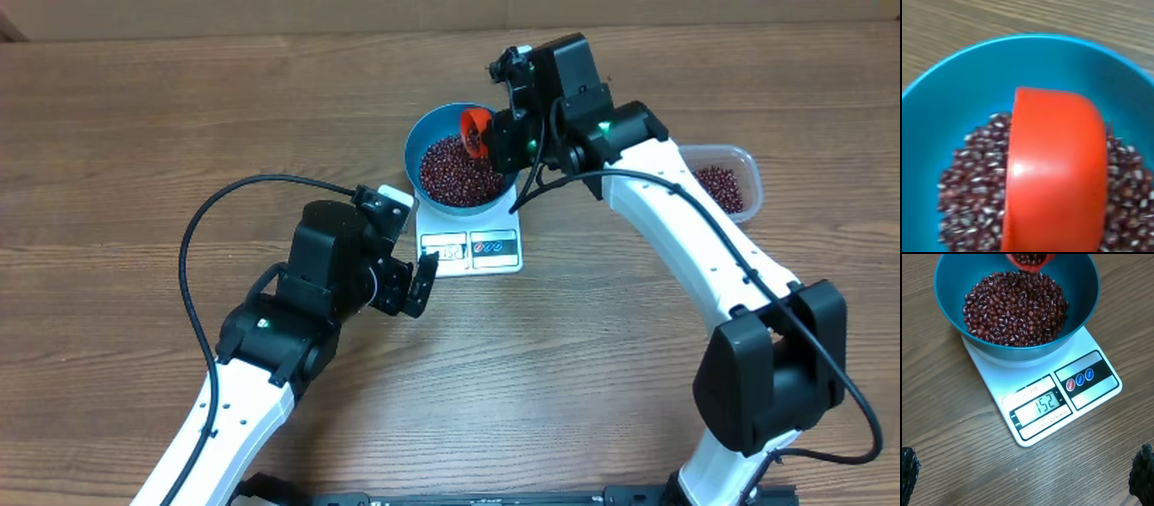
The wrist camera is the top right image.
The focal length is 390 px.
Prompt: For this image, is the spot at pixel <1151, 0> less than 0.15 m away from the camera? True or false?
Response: False

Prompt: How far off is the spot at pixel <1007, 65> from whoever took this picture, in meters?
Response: 0.209 m

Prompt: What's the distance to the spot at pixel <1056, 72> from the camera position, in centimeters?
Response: 21.2 cm

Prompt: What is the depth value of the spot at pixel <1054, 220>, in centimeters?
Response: 11.4 cm

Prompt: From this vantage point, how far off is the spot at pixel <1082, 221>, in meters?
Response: 0.118 m

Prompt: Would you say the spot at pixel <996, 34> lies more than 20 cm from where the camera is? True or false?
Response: True

